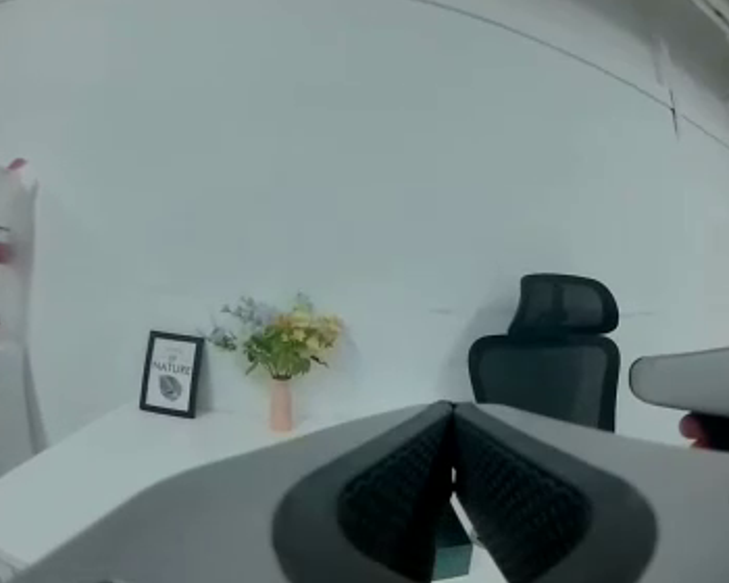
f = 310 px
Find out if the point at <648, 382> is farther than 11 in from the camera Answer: No
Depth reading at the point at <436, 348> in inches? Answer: 34.8
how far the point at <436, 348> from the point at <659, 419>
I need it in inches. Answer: 44.3
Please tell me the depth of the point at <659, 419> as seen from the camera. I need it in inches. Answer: 37.7
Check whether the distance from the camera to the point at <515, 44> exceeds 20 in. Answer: Yes
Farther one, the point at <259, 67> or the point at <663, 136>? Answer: point at <663, 136>
